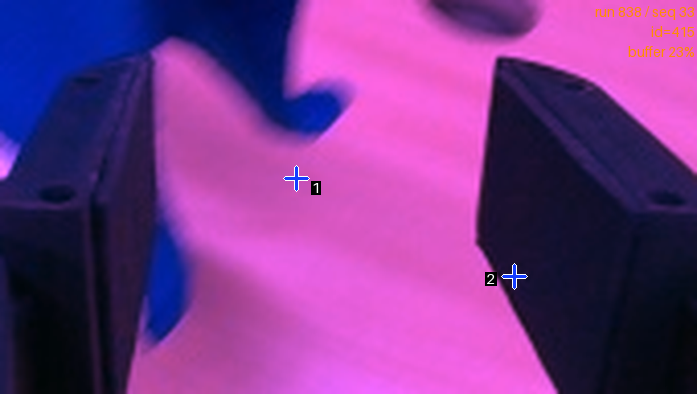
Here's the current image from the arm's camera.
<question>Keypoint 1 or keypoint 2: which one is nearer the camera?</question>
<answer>keypoint 2</answer>
